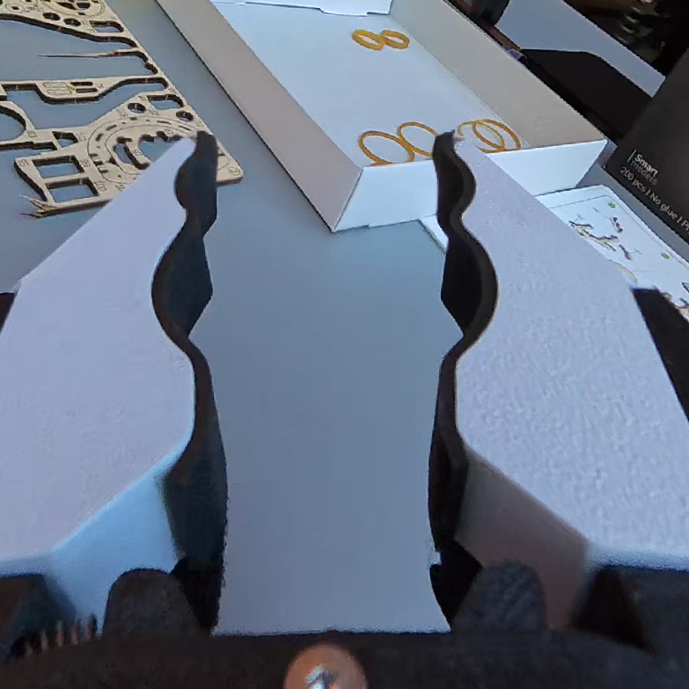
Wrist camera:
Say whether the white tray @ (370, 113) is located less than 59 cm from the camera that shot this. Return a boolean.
true
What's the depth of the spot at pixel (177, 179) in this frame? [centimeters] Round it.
I'd estimate 11 cm.
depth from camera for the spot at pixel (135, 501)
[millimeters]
The depth is 72 mm.
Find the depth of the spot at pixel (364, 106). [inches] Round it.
Around 14 in.
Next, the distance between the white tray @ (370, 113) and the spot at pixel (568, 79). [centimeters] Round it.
roughly 21 cm
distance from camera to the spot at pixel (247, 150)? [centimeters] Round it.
29 cm or so.
